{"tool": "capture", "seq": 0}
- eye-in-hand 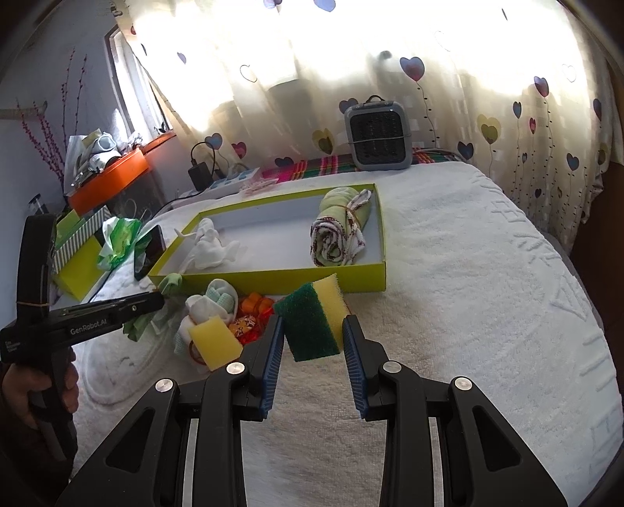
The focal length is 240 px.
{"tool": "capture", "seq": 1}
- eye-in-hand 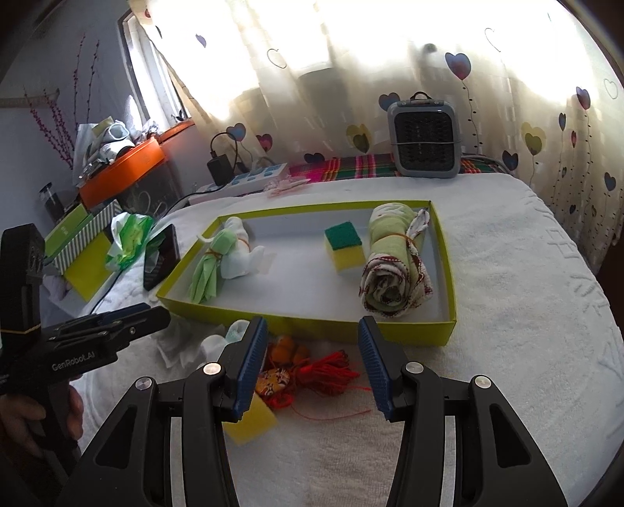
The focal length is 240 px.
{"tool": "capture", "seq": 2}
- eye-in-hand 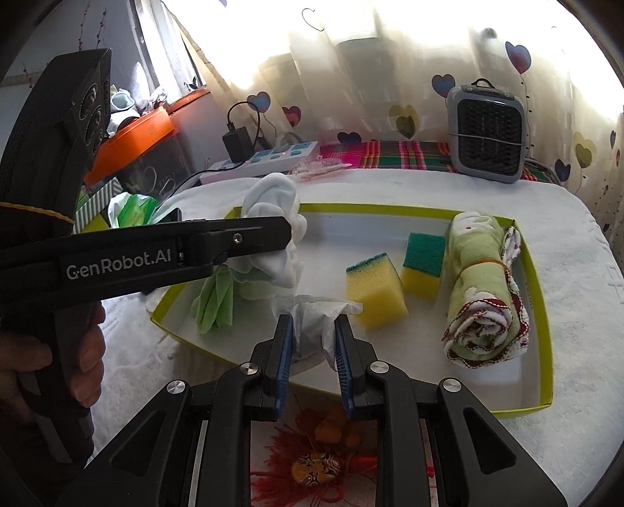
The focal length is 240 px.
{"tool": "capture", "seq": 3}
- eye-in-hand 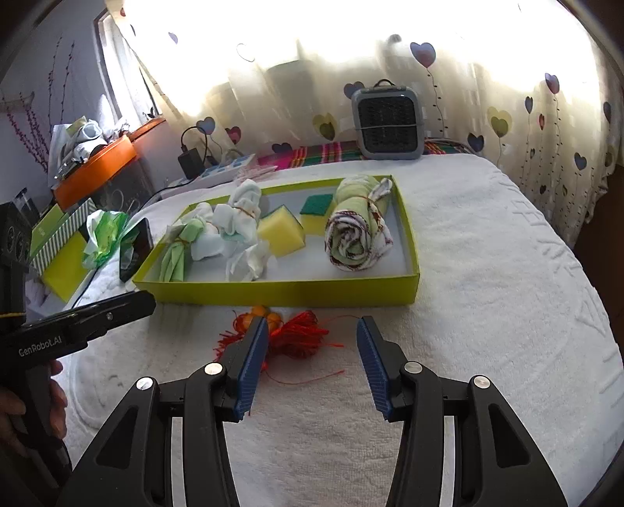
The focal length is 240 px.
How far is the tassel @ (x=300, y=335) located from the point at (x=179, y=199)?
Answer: approx. 437 mm
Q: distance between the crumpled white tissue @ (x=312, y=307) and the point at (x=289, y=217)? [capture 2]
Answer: approx. 60 mm
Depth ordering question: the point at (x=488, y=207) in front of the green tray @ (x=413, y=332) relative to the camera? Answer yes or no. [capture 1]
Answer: no
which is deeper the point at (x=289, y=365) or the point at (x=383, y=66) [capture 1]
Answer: the point at (x=383, y=66)
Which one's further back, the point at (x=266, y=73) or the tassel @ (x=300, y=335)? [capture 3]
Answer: the point at (x=266, y=73)
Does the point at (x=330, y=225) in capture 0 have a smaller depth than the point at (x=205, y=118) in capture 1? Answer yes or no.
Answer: yes
